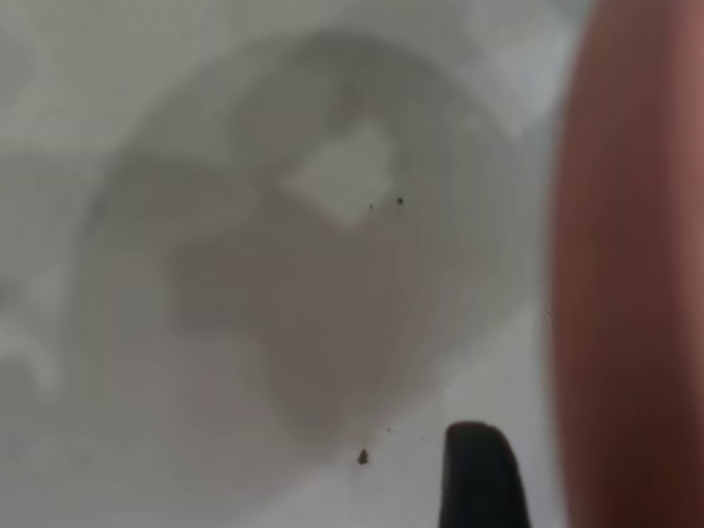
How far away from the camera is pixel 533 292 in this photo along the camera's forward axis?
1.168 ft

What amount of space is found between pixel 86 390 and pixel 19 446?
2.2 cm

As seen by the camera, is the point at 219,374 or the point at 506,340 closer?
the point at 219,374

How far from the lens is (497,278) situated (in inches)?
13.67

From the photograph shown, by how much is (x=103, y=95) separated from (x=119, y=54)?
1.3 centimetres

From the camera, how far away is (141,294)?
0.900 feet

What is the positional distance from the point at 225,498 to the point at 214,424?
2.2cm

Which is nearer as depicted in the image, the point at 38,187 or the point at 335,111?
the point at 38,187

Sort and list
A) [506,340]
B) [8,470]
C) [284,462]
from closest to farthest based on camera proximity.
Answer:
[8,470], [284,462], [506,340]

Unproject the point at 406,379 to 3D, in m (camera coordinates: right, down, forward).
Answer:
(0.018, 0.039, 0.322)

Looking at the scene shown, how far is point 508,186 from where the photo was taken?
35.4cm

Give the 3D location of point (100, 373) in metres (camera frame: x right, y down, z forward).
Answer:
(-0.069, 0.030, 0.266)

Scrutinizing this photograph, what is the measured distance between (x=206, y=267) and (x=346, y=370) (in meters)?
0.058

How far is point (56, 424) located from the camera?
258 millimetres

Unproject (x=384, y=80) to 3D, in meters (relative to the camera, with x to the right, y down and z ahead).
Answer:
(0.011, -0.062, 0.328)

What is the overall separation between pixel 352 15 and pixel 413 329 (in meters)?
0.106

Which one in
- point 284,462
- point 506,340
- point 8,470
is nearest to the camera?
point 8,470

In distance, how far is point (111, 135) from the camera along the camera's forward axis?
274 millimetres

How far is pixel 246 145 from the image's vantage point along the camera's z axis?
0.297m

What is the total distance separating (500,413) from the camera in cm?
34.3

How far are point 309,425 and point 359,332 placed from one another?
3.5 centimetres

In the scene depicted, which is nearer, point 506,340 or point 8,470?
point 8,470

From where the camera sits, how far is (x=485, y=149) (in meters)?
0.349
